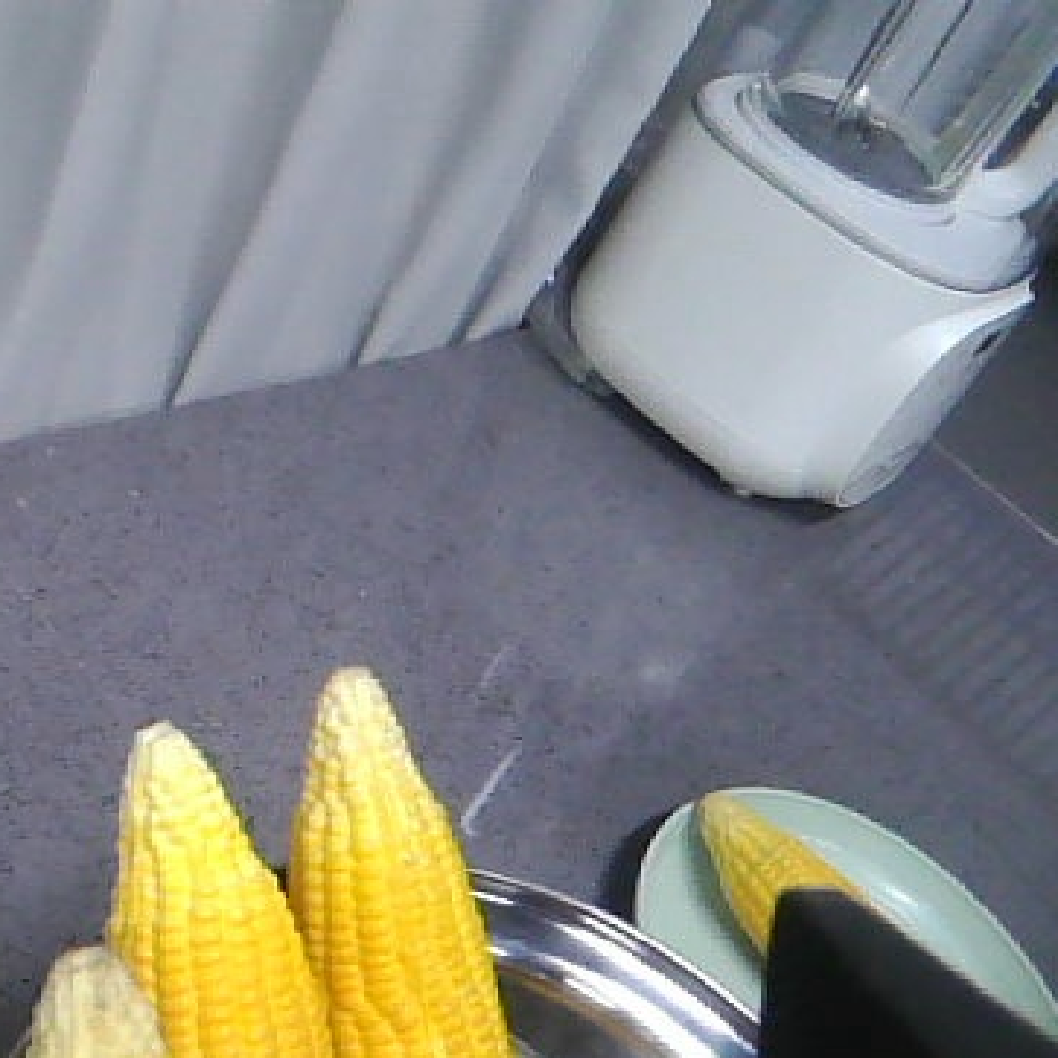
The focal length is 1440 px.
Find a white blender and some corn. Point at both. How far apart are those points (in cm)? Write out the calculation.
White blender: pixel (808, 275), depth ≈ 74.2 cm
Corn: pixel (383, 896), depth ≈ 32.1 cm
Difference in the image plane ≈ 32.8 cm
Depth difference = 74.2 - 32.1 = 42.1 cm
Total distance = sqrt(difference in the image plane^2 + depth difference^2) = sqrt(32.8^2 + 42.1^2) = 53.4 cm
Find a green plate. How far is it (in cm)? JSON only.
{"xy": [913, 890], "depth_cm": 62.9}
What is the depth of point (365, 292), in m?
0.771
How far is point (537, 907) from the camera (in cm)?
38.0
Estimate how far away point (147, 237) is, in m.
0.630
